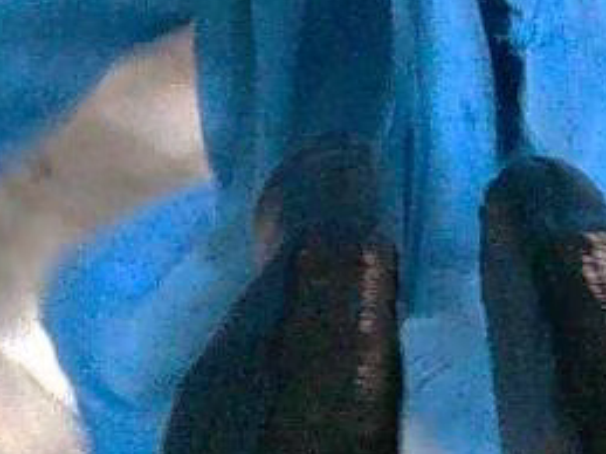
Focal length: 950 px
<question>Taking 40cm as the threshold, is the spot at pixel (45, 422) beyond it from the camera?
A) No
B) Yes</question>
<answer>B)</answer>
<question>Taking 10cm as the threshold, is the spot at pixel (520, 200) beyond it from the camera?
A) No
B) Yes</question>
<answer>A)</answer>
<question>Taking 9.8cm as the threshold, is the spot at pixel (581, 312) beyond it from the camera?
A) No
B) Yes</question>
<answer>A)</answer>
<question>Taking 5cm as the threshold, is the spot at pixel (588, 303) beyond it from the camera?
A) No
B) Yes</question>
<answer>B)</answer>
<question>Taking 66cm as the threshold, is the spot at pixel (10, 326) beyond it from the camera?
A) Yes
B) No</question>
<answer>A)</answer>
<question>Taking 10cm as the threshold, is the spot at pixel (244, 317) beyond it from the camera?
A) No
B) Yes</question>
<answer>A)</answer>
